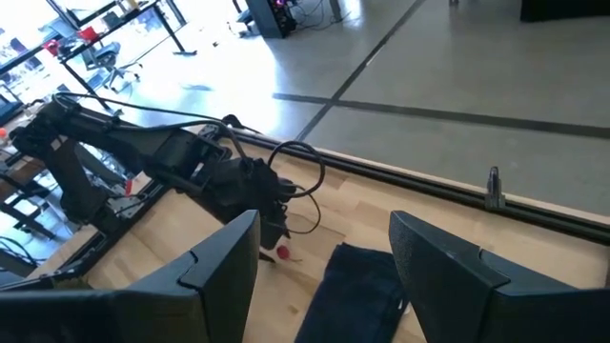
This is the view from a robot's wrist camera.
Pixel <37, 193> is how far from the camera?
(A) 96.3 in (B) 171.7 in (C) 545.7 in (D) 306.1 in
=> (A)
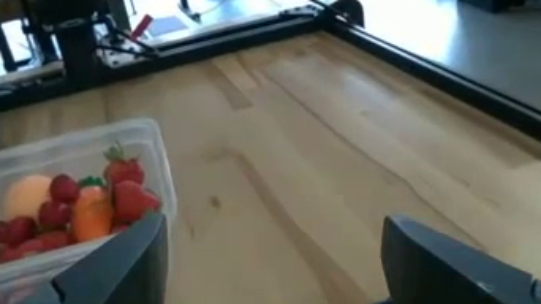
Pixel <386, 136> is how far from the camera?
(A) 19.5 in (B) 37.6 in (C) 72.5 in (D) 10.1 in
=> (A)
